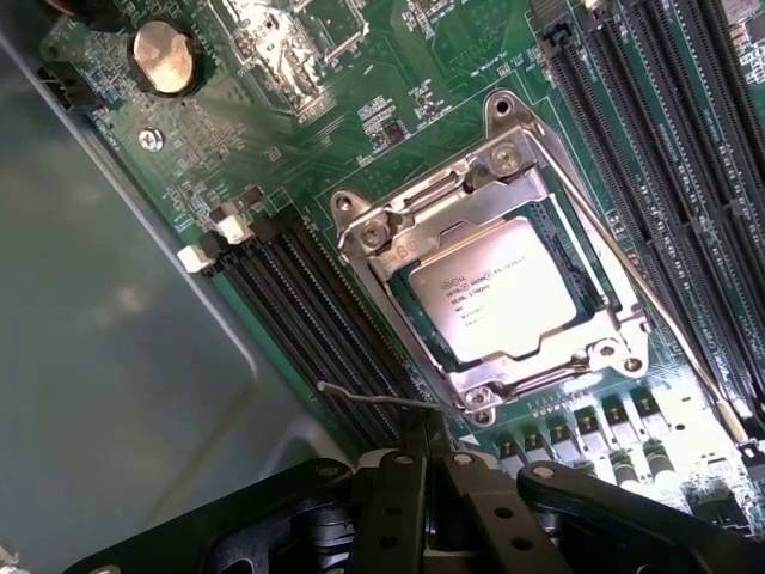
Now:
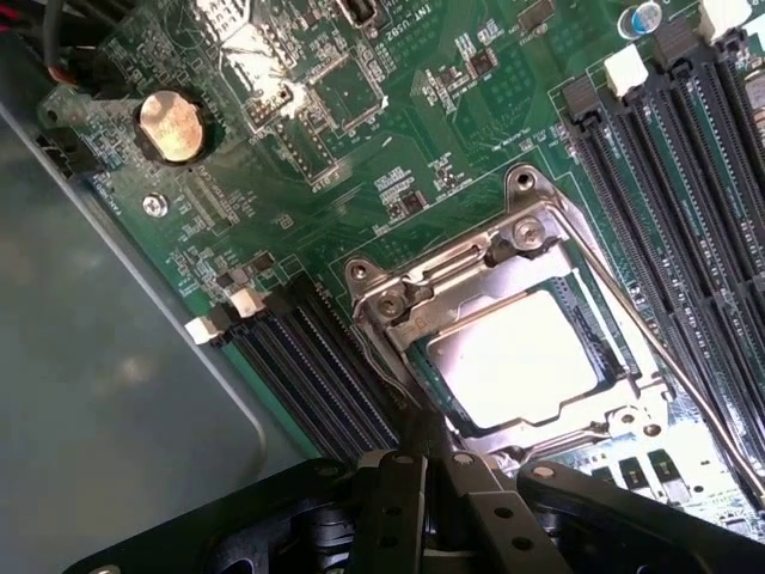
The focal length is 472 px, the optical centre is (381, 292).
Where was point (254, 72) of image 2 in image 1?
[240, 1]
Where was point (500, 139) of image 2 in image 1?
[478, 64]
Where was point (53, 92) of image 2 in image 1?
[53, 28]
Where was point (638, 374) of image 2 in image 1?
[619, 307]
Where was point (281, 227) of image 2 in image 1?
[269, 160]
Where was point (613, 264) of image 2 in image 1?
[592, 193]
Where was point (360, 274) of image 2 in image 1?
[345, 206]
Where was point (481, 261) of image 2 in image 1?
[459, 187]
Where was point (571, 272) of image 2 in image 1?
[548, 197]
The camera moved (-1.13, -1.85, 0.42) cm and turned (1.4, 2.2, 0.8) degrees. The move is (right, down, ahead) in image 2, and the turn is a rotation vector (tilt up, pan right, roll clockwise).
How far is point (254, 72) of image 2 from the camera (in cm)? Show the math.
Same point in image 1: (240, 1)
Lens distortion: small
Corrected for the turn = (240, 1) rotated by (-1.4, -2.2, -0.8) degrees = (218, 15)
Parallax in y = 15 − 72 = -57 px
Pixels from centre = 15 − 292 = -277 px
Depth = (focal length × move down − pixels from centre × move ahead) / parallax = (472 × (-1.85) − (-277) × 0.42) / (-57) = (-873.2 − (-116.34)) / (-57) = -756.86 / (-57) = 13.3 cm
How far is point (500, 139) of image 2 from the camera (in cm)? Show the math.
Same point in image 1: (478, 64)
Lens distortion: small
Corrected for the turn = (478, 64) rotated by (-1.4, -2.2, -0.8) degrees = (455, 78)
Parallax in y = 78 − 139 = -61 px
Pixels from centre = 78 − 292 = -214 px
Depth = (focal length × move down − pixels from centre × move ahead) / parallax = (472 × (-1.85) − (-214) × 0.42) / (-61) = (-873.2 − (-89.88)) / (-61) = -783.32 / (-61) = 12.8 cm
